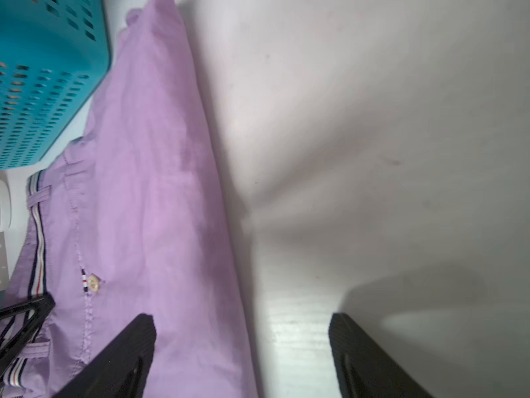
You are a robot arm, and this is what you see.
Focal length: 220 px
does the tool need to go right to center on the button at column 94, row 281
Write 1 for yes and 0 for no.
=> 0
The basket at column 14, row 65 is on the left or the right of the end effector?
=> left
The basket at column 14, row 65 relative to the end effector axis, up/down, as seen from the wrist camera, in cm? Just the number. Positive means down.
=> -9.5
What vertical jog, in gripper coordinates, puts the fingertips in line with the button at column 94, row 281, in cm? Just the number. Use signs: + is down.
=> 6.6
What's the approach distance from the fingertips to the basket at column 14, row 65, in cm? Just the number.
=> 11.4
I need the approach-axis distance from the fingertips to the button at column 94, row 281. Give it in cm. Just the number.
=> 8.5
